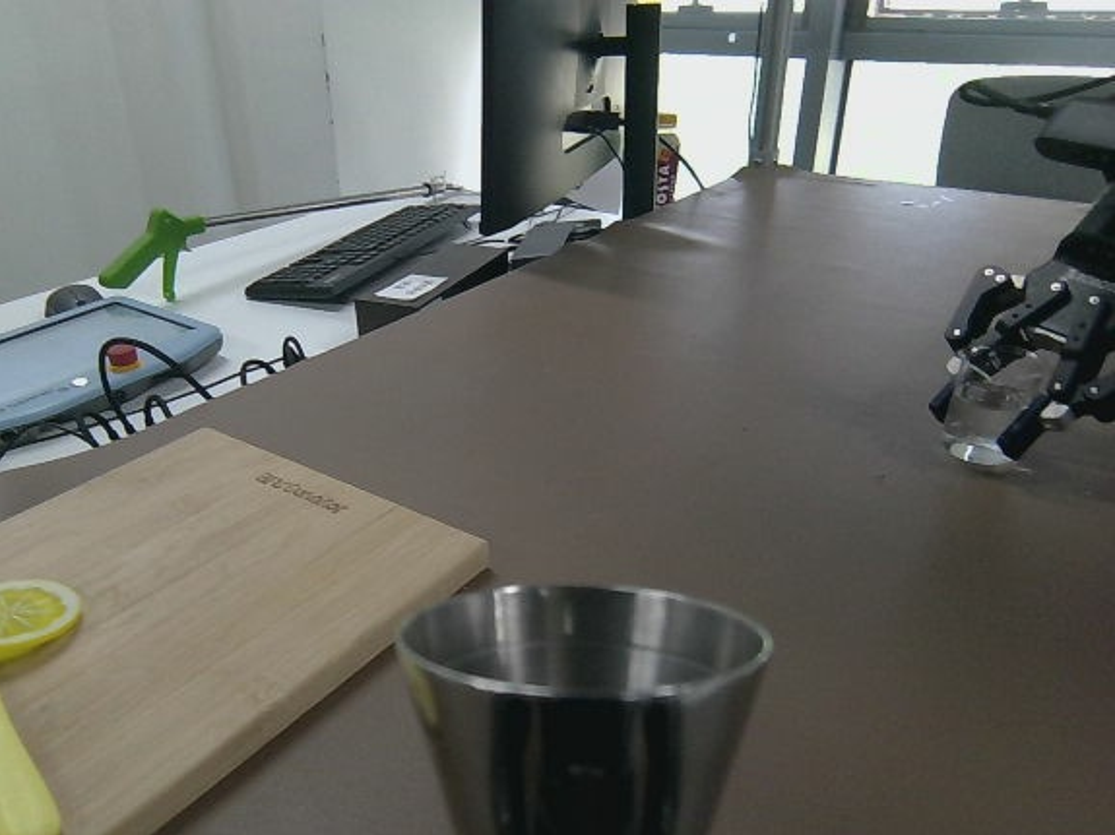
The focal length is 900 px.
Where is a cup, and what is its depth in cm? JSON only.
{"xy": [995, 382], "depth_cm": 53.8}
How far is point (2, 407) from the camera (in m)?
0.849
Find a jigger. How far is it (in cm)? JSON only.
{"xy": [582, 711], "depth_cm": 12.8}
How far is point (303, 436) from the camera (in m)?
0.620
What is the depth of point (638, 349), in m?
0.739
